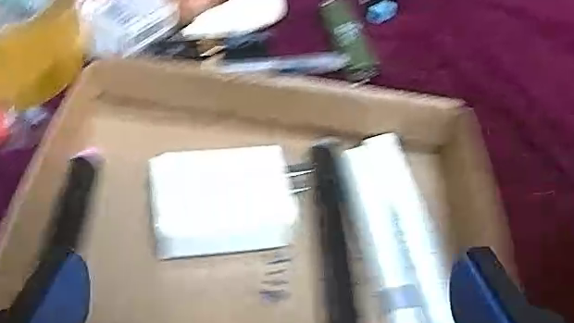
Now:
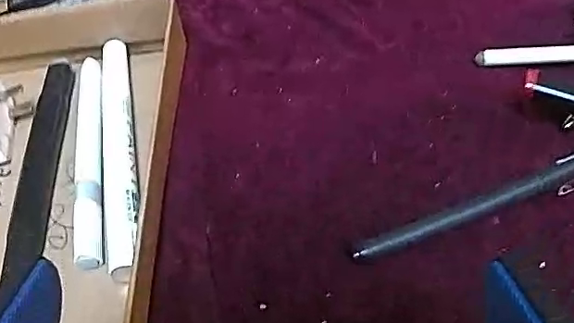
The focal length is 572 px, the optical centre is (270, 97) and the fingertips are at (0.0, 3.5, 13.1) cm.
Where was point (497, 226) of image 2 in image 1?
out of view
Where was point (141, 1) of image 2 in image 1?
[436, 108]
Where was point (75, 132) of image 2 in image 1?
[360, 228]
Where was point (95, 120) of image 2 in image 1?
[388, 221]
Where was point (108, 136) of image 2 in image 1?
[412, 242]
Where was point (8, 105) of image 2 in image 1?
[288, 185]
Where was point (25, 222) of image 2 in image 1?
out of view
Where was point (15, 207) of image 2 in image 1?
[320, 308]
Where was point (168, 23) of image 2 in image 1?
[460, 136]
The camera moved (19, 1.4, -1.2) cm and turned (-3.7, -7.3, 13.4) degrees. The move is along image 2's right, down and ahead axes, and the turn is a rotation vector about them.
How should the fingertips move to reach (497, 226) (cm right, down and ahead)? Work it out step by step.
In image 1: out of view, so can't triangulate
Estimated depth ~ 22.1 cm
Right of the camera ~ 9.5 cm
Down from the camera ~ 5.4 cm
Offset = (right, down, depth) - fingertips = (9.5, 5.4, 22.1) - (0.0, 3.5, 13.1) = (9.5, 1.9, 9.0) cm
Is that point where the fingertips would close? no
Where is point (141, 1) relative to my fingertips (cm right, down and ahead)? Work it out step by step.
In image 1: (436, 108)
Lens distortion: small
Without the rotation = (436, 108) rotated by (3.7, 7.3, -13.4) degrees = (512, 21)
Parallax in x = 512 - 141 = 371 px
Pixels from centre = 512 - 270 = 242 px
Depth = (focal length * move right - pixels from centre * move ahead) / parallax = (572 * 19 - 242 * (-1.2)) / 371 = (10868 - (-290.4)) / 371 = 11158.4 / 371 = 30.1 cm
Right of the camera ~ -7.0 cm
Down from the camera ~ -5.3 cm
Offset = (right, down, depth) - fingertips = (-7.0, -5.3, 30.1) - (0.0, 3.5, 13.1) = (-7.0, -8.8, 17.0) cm
Is that point where the fingertips would close? no
